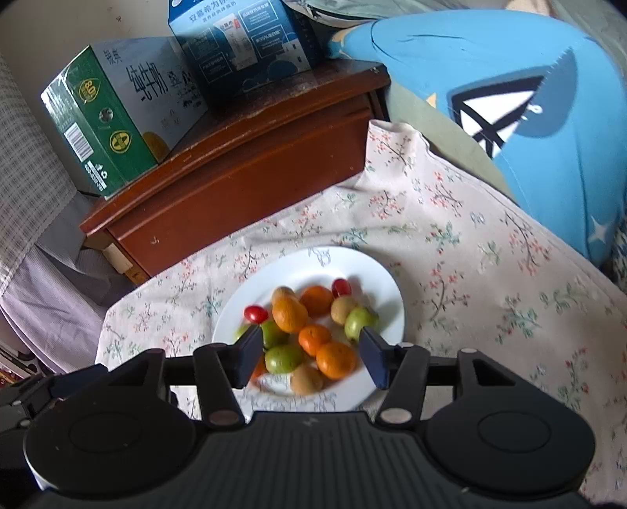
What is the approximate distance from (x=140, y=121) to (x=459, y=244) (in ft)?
1.326

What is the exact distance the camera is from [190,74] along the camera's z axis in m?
0.467

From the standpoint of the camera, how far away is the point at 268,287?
1.108 ft

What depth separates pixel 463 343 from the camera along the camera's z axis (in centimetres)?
21.3

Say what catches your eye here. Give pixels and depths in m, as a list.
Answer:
- blue box [243, 42]: 0.416 m
- brown wooden cabinet [243, 164]: 0.363 m
- white plate [372, 270]: 0.293 m
- blue plush cushion [528, 98]: 0.120 m
- green carton [105, 121]: 0.264 m

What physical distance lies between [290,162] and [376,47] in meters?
0.195

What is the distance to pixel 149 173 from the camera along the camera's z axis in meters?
0.322

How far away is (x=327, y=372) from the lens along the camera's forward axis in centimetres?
22.4

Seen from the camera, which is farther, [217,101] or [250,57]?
[217,101]

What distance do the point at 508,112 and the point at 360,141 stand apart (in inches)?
9.75

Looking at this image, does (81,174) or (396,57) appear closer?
(396,57)

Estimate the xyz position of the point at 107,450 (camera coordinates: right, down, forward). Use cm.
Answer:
(-4.0, 3.7, 3.8)

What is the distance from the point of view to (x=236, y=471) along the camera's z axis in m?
0.040

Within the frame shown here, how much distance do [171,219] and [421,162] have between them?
0.344 metres

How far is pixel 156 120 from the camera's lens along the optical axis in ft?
1.080

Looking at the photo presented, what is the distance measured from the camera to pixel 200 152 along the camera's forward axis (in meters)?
0.323

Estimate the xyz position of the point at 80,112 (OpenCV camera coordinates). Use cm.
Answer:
(-29.0, -19.1, 24.4)

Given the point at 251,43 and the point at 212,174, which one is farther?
the point at 251,43
